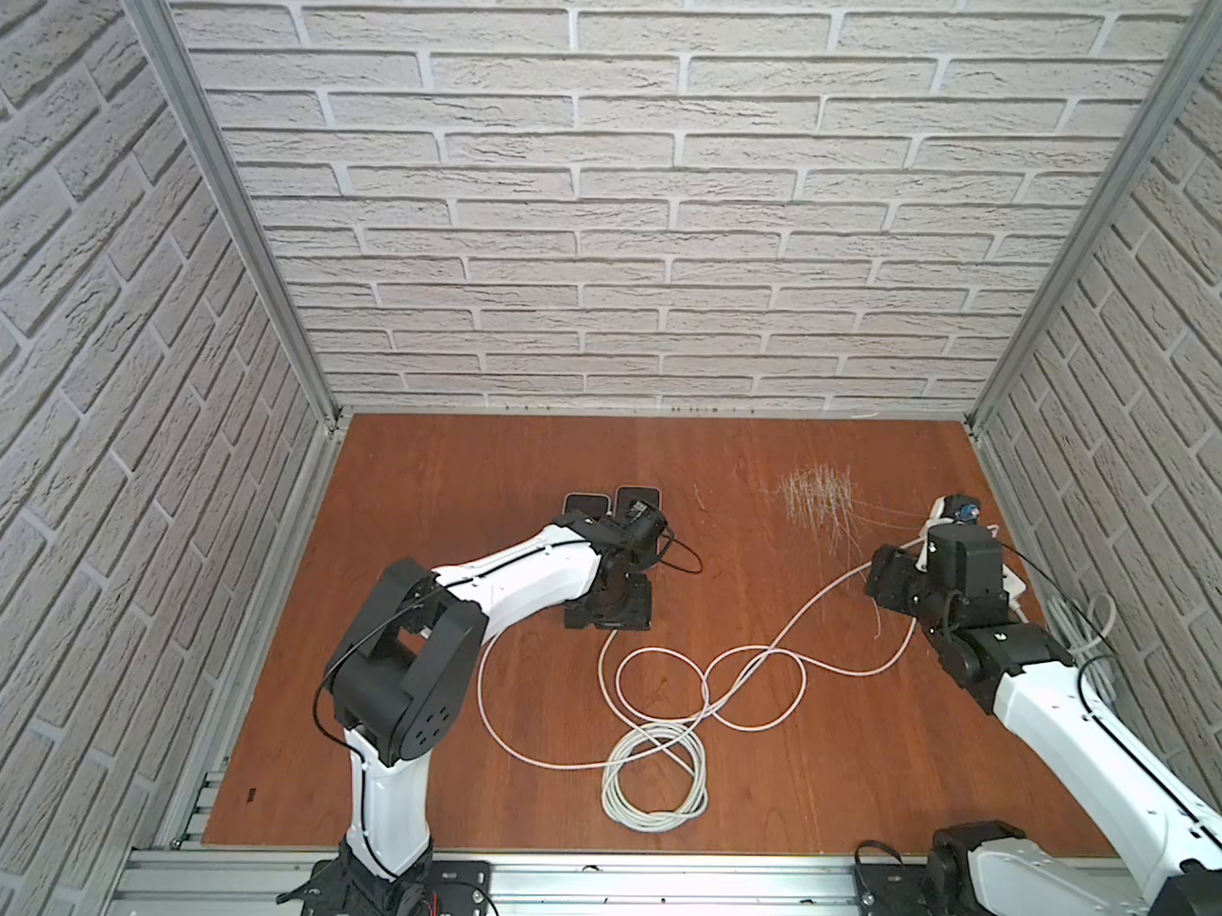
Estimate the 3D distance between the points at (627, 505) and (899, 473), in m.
0.601
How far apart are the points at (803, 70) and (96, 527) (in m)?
0.950
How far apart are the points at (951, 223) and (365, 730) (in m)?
0.991
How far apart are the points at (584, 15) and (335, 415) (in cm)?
78.3
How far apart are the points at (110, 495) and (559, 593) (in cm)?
50.6
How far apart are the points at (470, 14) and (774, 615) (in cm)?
85.2
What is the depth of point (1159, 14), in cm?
78.3
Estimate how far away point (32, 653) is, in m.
0.637
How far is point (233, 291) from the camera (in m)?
0.978
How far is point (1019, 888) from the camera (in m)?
0.588
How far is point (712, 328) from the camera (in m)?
1.131
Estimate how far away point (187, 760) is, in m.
0.888
